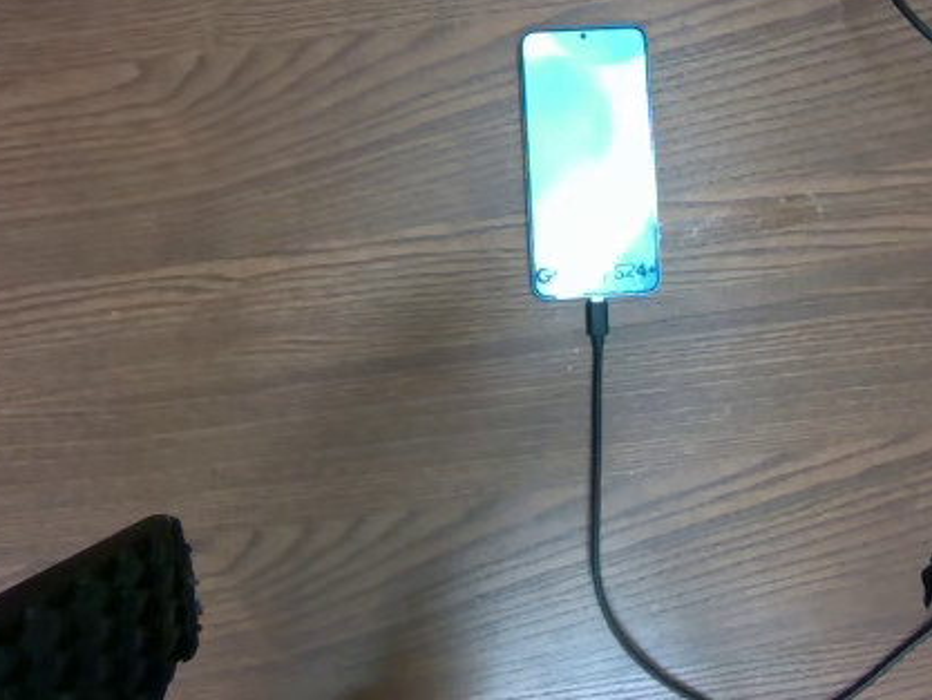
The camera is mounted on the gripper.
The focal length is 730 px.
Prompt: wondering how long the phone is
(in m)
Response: Roughly 0.156 metres at its longest.

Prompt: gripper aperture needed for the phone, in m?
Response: Looks like 0.075 metres.

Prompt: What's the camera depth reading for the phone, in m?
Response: Approximately 0.426 metres.

